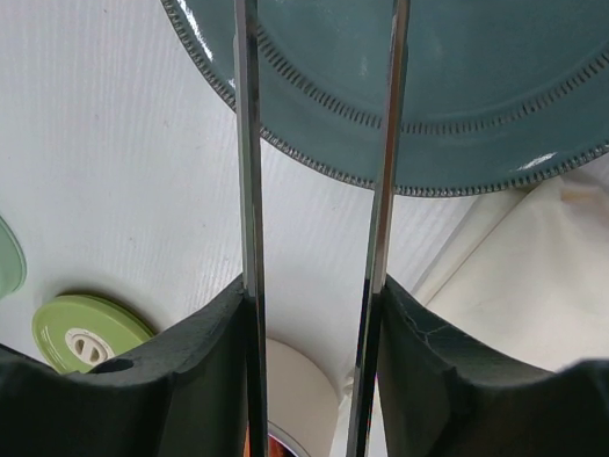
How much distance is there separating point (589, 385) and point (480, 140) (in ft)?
0.549

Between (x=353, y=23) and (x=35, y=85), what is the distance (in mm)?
183

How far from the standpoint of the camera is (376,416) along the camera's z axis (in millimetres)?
319

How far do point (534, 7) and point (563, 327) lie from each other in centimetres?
14.7

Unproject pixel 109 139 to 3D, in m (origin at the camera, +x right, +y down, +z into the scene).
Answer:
(-0.109, -0.050, 0.257)

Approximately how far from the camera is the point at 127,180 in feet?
0.883

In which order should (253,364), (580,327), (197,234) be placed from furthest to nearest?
(197,234), (580,327), (253,364)

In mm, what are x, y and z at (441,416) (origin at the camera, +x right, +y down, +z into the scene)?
(18, 25, 60)

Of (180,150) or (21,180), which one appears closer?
(180,150)

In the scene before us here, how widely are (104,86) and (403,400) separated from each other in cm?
22.4

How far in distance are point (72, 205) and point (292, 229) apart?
149 millimetres

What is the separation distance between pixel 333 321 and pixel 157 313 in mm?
132

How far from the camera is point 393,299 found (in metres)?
0.111

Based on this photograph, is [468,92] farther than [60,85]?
No

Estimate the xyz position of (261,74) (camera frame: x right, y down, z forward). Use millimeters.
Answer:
(-18, -66, 194)

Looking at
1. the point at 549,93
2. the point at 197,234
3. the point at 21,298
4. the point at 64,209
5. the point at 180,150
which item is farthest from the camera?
the point at 21,298

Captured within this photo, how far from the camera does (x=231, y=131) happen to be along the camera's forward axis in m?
0.231

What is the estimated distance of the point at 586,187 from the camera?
0.187 metres

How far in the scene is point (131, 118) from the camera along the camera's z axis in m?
0.245

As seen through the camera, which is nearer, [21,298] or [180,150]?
[180,150]

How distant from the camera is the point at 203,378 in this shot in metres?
0.069

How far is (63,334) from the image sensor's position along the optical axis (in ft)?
1.170

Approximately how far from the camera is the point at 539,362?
0.768 ft
